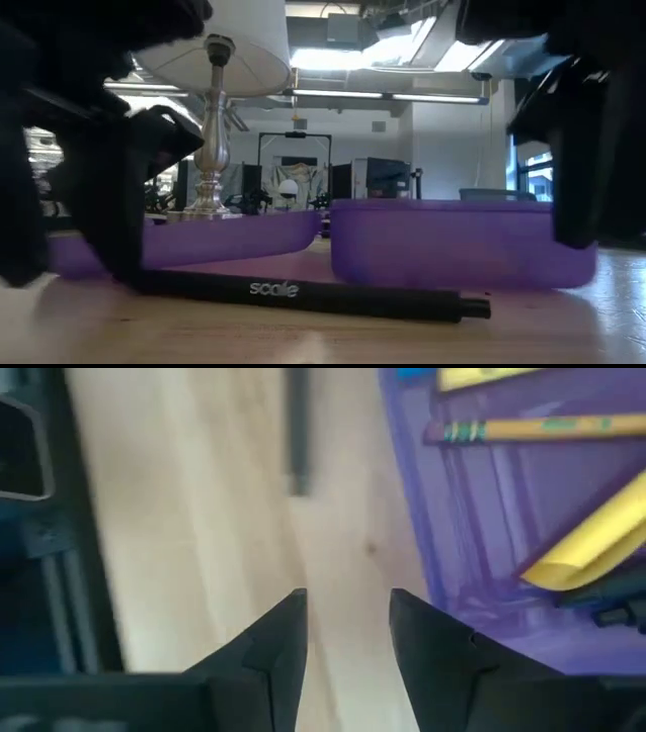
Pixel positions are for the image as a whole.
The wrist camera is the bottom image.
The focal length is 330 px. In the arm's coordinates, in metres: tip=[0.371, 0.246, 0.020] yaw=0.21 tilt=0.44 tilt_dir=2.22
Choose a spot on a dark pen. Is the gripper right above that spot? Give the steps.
Dark pen: at (616, 602)
Going straight down, the gripper lands at: (358, 598)
Gap right in the image: about 0.087 m
Gap up in the image: about 0.000 m
Image right, in the arm's axes = (cos(yaw), sin(yaw)) = (cos(0.21), sin(0.21)) = (0.978, 0.208)
Image up, in the arm's axes = (-sin(yaw), cos(yaw)) = (-0.208, 0.978)
Move = gap right * image right + gap up * image up = 0.087 * (0.978, 0.208) + 0.000 * (-0.208, 0.978) = (0.085, 0.018) m
New position = tip + move = (0.371, 0.246) + (0.085, 0.018) = (0.456, 0.264) m
Distance to move = sqrt(0.085^2 + 0.018^2) = 0.087 m
Lined up (within 0.02 m)? 0.087 >= 0.02, so no
